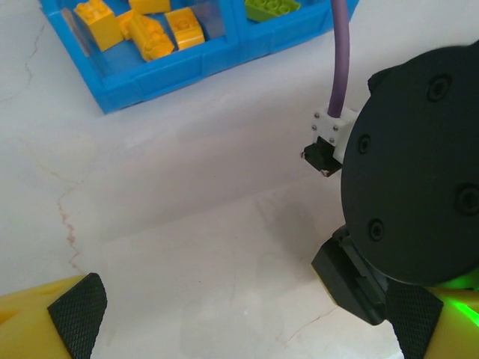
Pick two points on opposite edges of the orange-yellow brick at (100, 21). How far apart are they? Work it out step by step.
Real span ≈ 3.3 cm
Edges: (88, 30), (113, 13)
Apparent span = √((113 - 88)² + (30 - 13)²) = 30 px
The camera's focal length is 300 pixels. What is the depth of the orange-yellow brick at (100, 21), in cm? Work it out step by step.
Distance from the camera = focal length × real span / apparent span = 300 × 3.3 / 30 = 33.0 cm
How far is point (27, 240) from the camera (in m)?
0.269
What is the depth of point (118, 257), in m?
0.265
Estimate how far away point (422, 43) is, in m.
0.377
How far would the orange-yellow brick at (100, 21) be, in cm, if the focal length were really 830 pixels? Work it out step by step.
Distance from the camera = focal length × real span / apparent span = 830 × 3.3 / 30 = 91.3 cm
